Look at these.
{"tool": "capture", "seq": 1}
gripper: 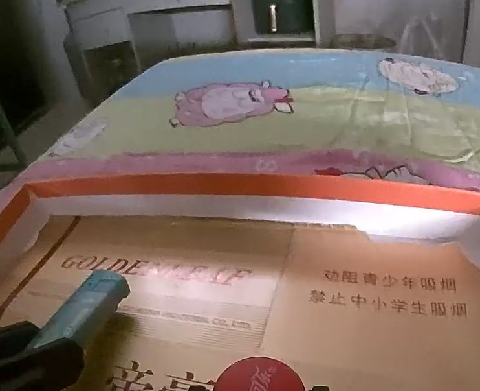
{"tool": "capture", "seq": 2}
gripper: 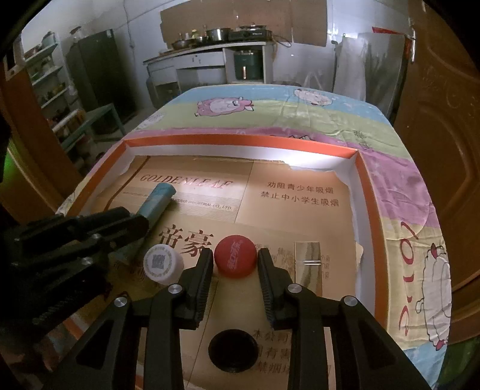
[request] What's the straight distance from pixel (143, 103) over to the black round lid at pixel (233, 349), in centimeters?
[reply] 297.9 centimetres
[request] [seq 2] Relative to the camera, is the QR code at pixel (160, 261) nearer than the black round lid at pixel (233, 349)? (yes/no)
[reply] no
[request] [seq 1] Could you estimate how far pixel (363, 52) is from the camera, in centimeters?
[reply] 45.9 centimetres
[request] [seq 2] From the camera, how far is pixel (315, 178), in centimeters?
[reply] 17.4 centimetres
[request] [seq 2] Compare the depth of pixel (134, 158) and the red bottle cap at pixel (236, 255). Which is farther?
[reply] pixel (134, 158)
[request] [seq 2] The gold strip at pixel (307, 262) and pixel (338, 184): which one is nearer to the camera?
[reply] the gold strip at pixel (307, 262)
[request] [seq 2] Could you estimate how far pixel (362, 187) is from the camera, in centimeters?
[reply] 13.9 centimetres
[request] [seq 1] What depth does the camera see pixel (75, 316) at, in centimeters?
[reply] 15.1 centimetres
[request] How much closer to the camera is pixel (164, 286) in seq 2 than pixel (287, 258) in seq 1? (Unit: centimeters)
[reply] 7.3 centimetres
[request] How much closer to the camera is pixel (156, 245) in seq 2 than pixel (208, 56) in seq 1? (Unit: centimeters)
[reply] 38.9 centimetres
